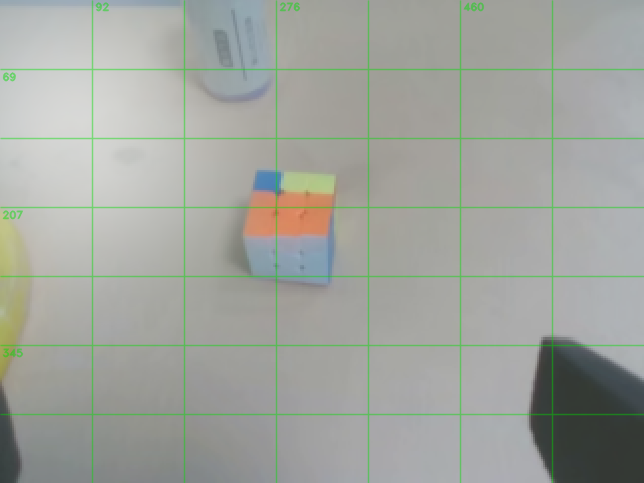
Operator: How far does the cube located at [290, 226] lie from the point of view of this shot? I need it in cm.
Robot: 39
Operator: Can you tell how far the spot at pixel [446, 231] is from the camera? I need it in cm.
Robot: 45
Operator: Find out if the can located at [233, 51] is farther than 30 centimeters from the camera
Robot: yes
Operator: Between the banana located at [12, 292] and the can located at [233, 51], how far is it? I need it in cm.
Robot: 25
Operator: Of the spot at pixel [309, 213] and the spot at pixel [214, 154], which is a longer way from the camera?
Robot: spot at pixel [214, 154]
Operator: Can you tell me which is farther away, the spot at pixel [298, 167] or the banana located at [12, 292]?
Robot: spot at pixel [298, 167]
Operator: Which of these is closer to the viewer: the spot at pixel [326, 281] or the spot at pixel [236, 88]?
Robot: spot at pixel [326, 281]
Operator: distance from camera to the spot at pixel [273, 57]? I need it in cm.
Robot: 58
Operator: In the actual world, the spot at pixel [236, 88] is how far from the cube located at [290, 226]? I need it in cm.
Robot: 20
